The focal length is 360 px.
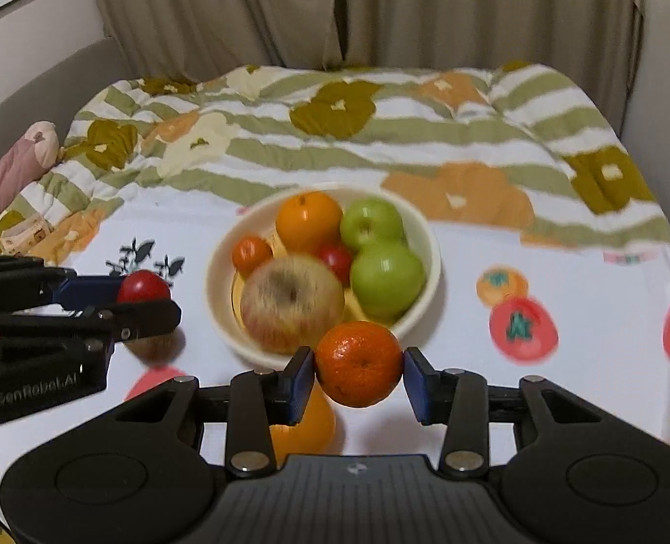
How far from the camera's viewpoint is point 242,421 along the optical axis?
0.074 metres

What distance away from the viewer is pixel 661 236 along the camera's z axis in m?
0.432

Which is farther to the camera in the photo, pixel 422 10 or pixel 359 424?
pixel 422 10

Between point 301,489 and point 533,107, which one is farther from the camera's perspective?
point 533,107

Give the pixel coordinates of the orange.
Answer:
(304, 433)

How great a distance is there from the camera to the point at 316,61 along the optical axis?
1117 mm

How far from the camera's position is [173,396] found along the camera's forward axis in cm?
8.4

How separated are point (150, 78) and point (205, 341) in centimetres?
156.2

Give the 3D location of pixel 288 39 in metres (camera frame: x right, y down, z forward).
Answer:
(-0.175, -0.823, 1.099)

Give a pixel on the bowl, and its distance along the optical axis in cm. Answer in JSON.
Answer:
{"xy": [429, 242], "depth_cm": 29.3}

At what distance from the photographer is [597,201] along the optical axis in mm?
577

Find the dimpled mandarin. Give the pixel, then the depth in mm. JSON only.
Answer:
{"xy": [359, 363], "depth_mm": 132}

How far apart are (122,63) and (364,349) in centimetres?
187.5

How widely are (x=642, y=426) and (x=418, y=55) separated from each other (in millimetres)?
1291

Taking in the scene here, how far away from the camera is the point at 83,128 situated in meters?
1.035

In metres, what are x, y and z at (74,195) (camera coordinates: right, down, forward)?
(-0.785, -0.227, 0.869)

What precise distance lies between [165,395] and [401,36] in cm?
133.2

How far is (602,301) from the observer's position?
261 millimetres

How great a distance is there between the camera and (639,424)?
0.184 m

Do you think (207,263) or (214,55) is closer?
(207,263)

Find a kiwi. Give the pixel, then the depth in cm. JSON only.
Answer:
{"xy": [152, 347], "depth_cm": 27.6}
